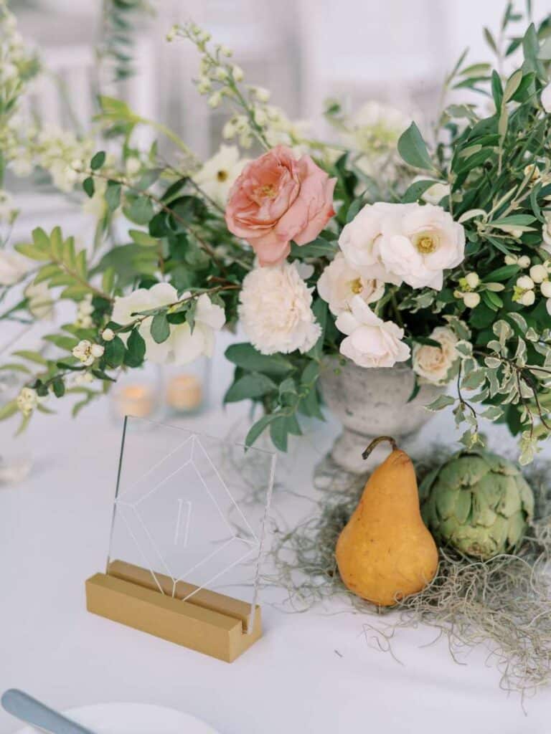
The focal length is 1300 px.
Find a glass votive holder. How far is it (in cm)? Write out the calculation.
Pixel: (186, 388)
Edges: (171, 415), (204, 357)
Span in the image = √((204 − 171)² + (415 − 357)²) = 67 px
Real span ≈ 6.1 cm
Distance = focal length × real span / span in the image = 1300 × 6.1 / 67 = 118.4 cm
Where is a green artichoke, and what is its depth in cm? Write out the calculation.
Pixel: (477, 503)
Edges: (421, 484), (528, 521)
Span in the image = √((528 − 421)² + (521 − 484)²) = 113 px
Real span ≈ 8.1 cm
Distance = focal length × real span / span in the image = 1300 × 8.1 / 113 = 93.2 cm
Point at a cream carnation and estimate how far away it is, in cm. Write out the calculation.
Pixel: (278, 310)
Edges: (261, 268), (293, 350)
Span in the image = √((293 − 261)² + (350 − 268)²) = 88 px
Real span ≈ 6.0 cm
Distance = focal length × real span / span in the image = 1300 × 6.0 / 88 = 88.6 cm
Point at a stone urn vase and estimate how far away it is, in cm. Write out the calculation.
Pixel: (368, 416)
Edges: (319, 487), (402, 365)
Span in the image = √((402 − 319)² + (487 − 365)²) = 148 px
Real span ≈ 11.6 cm
Distance = focal length × real span / span in the image = 1300 × 11.6 / 148 = 101.9 cm
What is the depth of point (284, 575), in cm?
93.7
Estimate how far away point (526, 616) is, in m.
0.880
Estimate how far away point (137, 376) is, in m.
1.200
